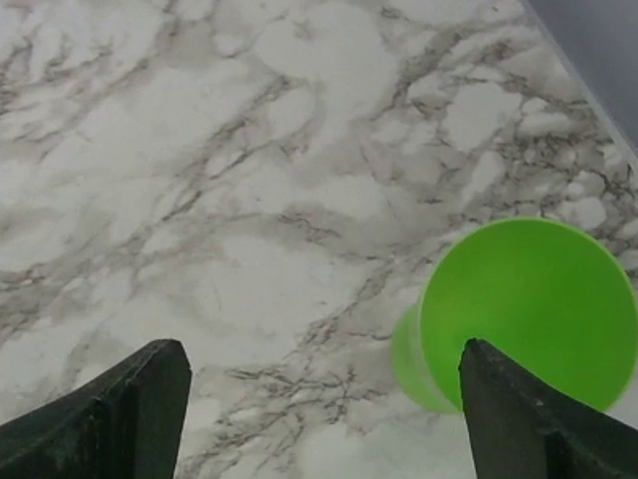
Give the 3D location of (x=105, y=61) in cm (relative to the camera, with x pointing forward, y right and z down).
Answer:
(44.3, -14.6, -12.1)

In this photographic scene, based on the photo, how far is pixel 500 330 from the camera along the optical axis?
252 millimetres

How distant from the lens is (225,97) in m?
0.433

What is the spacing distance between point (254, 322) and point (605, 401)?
227mm

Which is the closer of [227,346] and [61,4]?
[227,346]

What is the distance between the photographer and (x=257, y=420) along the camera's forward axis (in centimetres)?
38.2

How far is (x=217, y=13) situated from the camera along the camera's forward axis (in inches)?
17.66

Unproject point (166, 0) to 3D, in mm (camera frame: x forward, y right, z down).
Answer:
(452, -106, -166)

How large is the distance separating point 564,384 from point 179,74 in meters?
0.323

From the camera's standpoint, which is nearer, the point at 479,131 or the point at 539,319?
the point at 539,319

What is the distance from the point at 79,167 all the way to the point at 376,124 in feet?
0.653

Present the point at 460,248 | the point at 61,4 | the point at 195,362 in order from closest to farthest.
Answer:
1. the point at 460,248
2. the point at 195,362
3. the point at 61,4

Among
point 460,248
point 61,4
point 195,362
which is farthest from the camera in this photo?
point 61,4

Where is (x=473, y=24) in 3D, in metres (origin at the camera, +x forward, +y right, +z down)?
(0.441, 0.108, -0.149)

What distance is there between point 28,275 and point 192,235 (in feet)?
0.352

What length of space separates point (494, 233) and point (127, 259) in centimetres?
25.5

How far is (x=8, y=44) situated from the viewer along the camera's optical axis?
44.8 cm

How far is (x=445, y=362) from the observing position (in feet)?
0.755

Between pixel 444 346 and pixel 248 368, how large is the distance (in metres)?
0.185

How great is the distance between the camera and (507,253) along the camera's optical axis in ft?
0.801

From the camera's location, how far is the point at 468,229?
1.335 feet

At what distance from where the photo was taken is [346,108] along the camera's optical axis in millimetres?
429

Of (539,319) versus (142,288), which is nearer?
(539,319)
